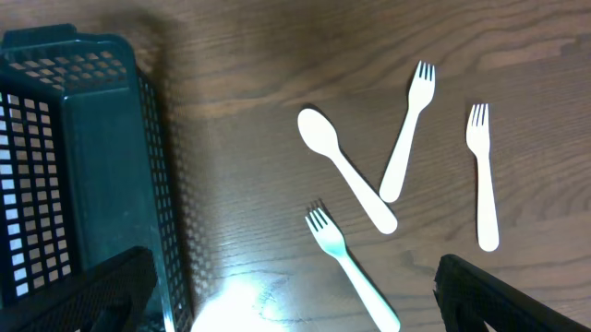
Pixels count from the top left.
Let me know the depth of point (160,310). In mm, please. Roughly 308 mm from the viewpoint.
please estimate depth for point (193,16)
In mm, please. Somewhere near 321 mm.
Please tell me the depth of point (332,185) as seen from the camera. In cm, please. Maybe 32.3 cm.
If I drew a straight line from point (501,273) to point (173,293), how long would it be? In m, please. About 0.341 m.
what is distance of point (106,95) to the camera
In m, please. About 0.312 m.
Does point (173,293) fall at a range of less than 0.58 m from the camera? Yes
